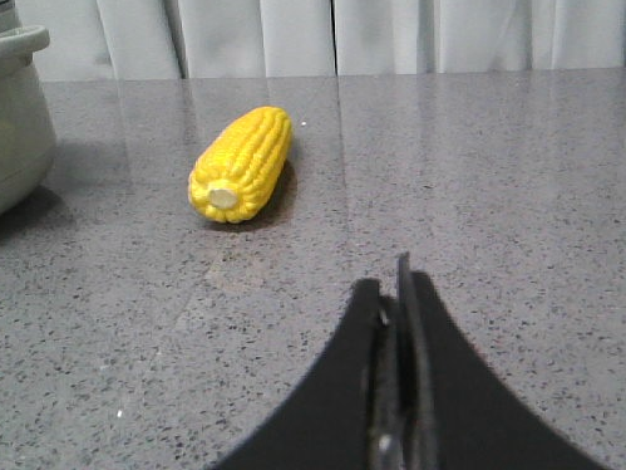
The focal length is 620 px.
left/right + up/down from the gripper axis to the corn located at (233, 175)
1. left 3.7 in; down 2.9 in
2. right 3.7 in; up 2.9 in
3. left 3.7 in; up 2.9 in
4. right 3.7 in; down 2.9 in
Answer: 1. left 3.7 in; down 2.9 in
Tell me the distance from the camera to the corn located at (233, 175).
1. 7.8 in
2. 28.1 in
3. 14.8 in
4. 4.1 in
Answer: 3. 14.8 in
